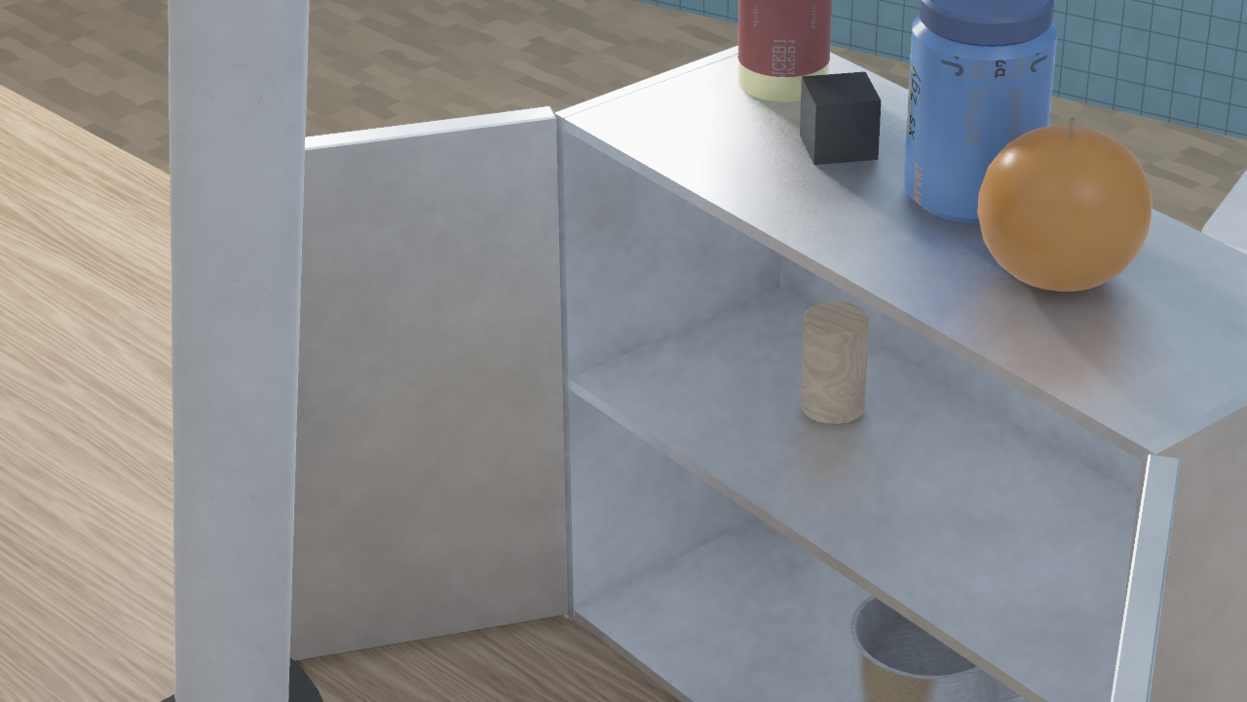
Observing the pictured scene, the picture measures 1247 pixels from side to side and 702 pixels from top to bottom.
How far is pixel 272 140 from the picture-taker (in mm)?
1058

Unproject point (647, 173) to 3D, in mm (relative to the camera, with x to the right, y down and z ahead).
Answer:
(13, -94, 1356)

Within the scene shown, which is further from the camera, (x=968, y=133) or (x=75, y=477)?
(x=75, y=477)

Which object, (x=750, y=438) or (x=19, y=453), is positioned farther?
(x=19, y=453)

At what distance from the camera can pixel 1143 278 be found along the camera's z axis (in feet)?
4.105

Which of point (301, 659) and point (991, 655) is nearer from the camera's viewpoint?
point (991, 655)

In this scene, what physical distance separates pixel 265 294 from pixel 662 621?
530 mm

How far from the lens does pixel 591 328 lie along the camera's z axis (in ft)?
4.871

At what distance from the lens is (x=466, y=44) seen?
414.8cm

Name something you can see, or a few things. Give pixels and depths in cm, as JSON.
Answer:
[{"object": "cylinder", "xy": [834, 362], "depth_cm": 142.4}]

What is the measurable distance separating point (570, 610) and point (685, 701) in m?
0.109

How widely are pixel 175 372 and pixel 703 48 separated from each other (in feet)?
9.975

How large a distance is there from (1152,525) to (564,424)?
503 millimetres

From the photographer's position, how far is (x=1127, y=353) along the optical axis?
3.916 feet

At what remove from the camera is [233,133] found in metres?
1.049

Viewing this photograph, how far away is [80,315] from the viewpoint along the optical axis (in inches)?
74.73

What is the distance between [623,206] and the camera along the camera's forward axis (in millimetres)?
1460

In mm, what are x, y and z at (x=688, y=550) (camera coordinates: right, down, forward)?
(41, 126, 1627)
